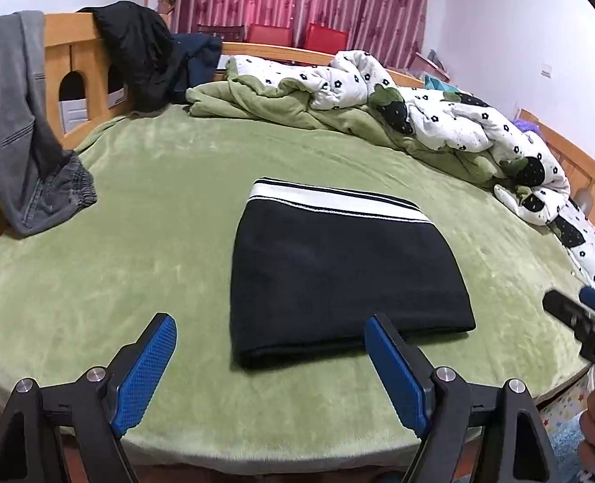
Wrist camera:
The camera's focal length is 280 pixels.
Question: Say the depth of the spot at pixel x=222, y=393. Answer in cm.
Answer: About 22.8 centimetres from the camera.

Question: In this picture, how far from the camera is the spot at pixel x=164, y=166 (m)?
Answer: That's 0.533 metres.

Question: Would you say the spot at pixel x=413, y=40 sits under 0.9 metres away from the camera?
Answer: No

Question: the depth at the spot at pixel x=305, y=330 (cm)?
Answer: Looks like 25.8 centimetres.

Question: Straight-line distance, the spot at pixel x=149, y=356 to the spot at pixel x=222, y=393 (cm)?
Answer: Roughly 17.8 centimetres in a straight line.

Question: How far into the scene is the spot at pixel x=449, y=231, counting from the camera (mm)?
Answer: I'd estimate 553 millimetres.

